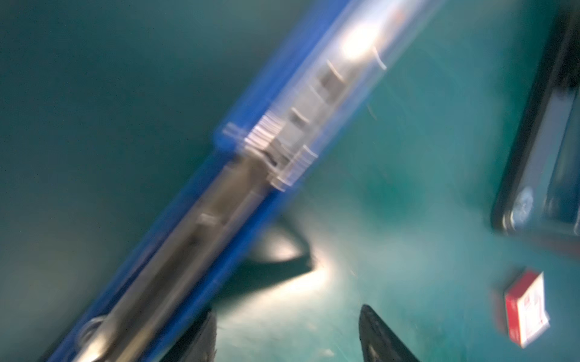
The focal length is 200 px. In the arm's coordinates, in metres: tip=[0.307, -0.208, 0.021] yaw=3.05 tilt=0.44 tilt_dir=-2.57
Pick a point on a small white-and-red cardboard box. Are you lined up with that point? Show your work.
Small white-and-red cardboard box: at (522, 321)
Going straight down, the gripper lands at: (275, 297)
Gap right in the image ≈ 0.252 m
Gap up in the image ≈ -0.081 m
Image right, in the arm's axes = (cos(yaw), sin(yaw)) = (cos(3.05), sin(3.05)) = (-0.996, 0.091)
Image up, in the arm's axes = (-sin(yaw), cos(yaw)) = (-0.091, -0.996)
Move = gap right × image right + gap up × image up = 0.252 × (-0.996, 0.091) + (-0.081) × (-0.091, -0.996) = (-0.244, 0.104) m
New position = tip + move = (0.307, -0.208) + (-0.244, 0.104) = (0.063, -0.104) m
Length of the move = √((-0.244)² + 0.104²) = 0.265 m
Lined up (within 0.02 m)? 0.265 ≥ 0.02, so no
